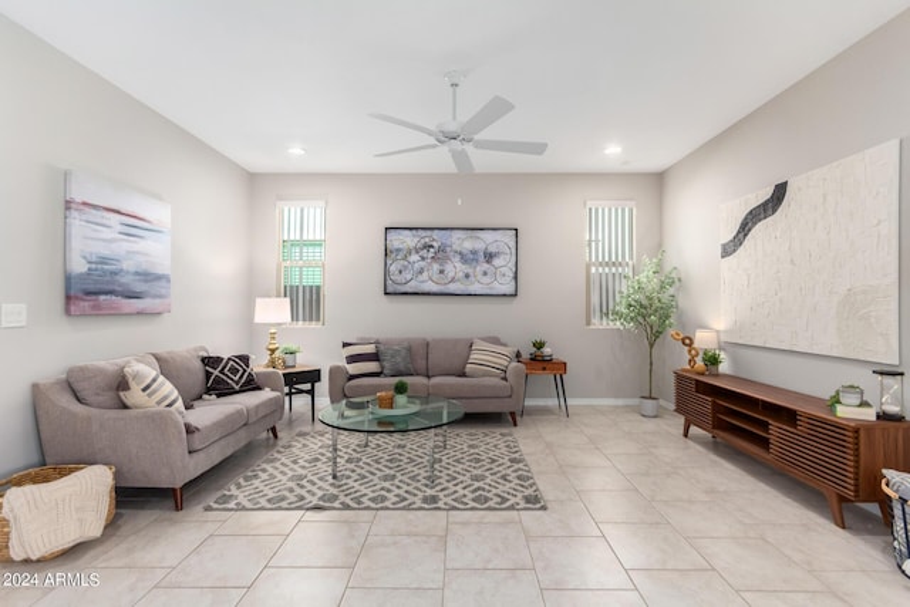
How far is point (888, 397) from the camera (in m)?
2.47
